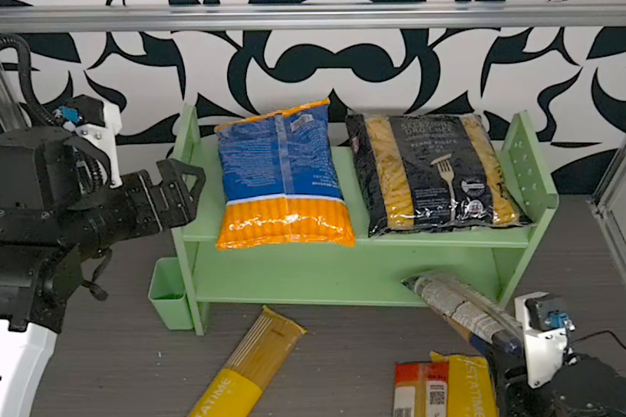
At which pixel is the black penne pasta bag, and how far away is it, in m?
(420, 172), 0.809 m
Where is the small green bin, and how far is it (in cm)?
(172, 302), 95.2 cm
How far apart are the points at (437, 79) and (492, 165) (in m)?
0.314
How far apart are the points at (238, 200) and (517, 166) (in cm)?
43.5
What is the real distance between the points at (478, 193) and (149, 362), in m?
0.596
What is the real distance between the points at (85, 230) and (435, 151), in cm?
50.9
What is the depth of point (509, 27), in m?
0.991
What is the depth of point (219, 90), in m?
1.085
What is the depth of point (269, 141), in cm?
84.1
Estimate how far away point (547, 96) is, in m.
1.091
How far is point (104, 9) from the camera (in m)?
0.956
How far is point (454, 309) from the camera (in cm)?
74.4
